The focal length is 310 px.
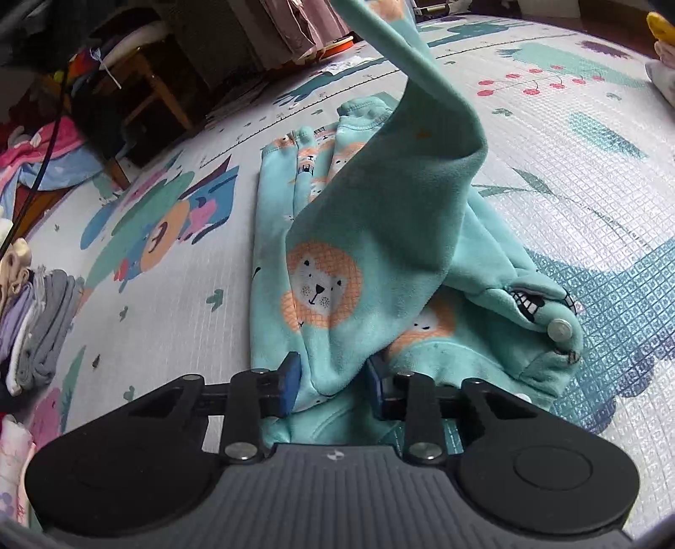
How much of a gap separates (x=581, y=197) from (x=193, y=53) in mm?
1511

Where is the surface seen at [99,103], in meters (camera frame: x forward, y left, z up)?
(0.754, 0.851, 0.664)

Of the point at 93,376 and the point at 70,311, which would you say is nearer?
the point at 93,376

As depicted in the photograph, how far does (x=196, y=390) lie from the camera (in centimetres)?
8.0

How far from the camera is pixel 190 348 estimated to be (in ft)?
0.818

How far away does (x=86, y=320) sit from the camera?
16.23 inches

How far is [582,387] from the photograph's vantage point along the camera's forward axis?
11.3 centimetres

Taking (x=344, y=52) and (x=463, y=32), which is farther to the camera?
(x=344, y=52)

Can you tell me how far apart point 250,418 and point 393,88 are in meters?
0.544

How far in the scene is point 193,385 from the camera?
0.269 ft

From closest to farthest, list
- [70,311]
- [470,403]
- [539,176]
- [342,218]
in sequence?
1. [470,403]
2. [342,218]
3. [539,176]
4. [70,311]

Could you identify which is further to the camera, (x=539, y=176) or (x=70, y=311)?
(x=70, y=311)

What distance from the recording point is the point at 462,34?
2.028ft

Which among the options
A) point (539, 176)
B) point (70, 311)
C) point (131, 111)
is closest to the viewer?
point (539, 176)

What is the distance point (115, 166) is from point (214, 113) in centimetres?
48.0

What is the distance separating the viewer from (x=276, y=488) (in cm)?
4.5

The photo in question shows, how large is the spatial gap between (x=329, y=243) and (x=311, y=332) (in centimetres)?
5.0

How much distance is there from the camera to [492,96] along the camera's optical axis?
1.054ft

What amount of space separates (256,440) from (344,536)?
0.100ft

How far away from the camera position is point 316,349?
13.6cm

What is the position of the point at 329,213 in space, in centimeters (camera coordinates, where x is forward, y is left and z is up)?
(16.3, 0.2, 3.8)

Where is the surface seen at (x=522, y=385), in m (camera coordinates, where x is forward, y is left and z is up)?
(0.108, -0.079, -0.042)

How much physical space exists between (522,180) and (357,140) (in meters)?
0.168
